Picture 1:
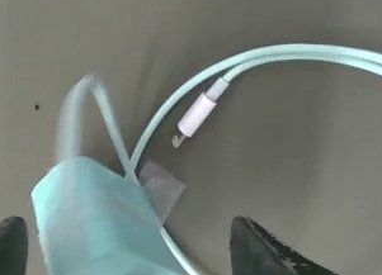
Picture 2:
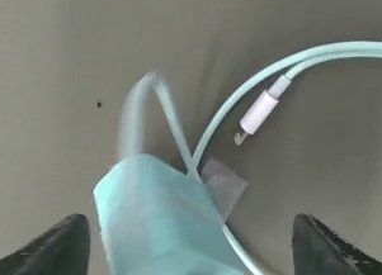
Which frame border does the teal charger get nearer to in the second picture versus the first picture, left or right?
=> right
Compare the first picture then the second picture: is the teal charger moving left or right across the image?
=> right
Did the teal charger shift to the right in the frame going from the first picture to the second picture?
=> yes
